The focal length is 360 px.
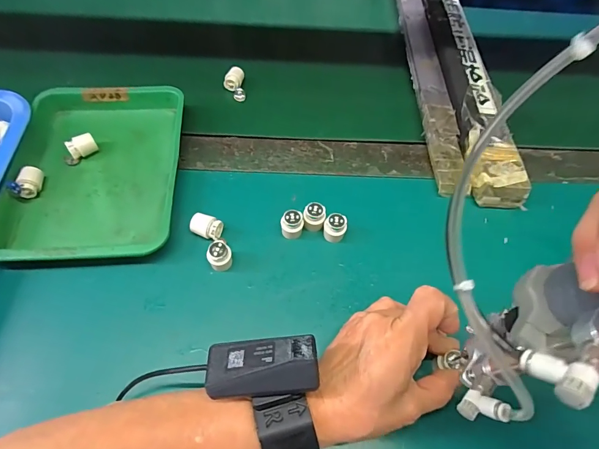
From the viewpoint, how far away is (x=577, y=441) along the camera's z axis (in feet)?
0.871

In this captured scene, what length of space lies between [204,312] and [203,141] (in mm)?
199

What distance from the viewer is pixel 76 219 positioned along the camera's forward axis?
1.153 feet

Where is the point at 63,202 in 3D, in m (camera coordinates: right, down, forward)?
(-0.239, -0.022, 0.363)

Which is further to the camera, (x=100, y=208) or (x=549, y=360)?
(x=100, y=208)

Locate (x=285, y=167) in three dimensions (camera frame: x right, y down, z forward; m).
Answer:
(-0.016, -0.063, 0.402)

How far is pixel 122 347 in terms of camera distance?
299mm

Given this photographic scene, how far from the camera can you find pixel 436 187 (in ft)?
1.279

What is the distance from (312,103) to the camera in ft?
1.565

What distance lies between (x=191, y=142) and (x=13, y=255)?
0.201 metres

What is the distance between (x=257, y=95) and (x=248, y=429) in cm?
39.1

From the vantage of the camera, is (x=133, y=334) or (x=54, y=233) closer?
(x=133, y=334)

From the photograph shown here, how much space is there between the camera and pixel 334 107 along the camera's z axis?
0.475 meters

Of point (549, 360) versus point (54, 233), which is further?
point (54, 233)

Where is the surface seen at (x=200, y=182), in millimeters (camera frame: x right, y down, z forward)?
(-107, -45, 388)

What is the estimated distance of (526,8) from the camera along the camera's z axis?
651 millimetres

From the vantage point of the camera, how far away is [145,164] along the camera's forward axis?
0.393 meters

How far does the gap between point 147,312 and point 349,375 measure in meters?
0.182

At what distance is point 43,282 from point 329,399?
0.268 meters

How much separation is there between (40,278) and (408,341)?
315mm

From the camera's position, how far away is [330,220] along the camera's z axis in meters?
0.340

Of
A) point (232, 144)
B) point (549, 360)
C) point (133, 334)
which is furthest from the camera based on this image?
point (232, 144)

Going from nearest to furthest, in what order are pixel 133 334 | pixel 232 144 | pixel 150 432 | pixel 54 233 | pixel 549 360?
pixel 549 360
pixel 150 432
pixel 133 334
pixel 54 233
pixel 232 144
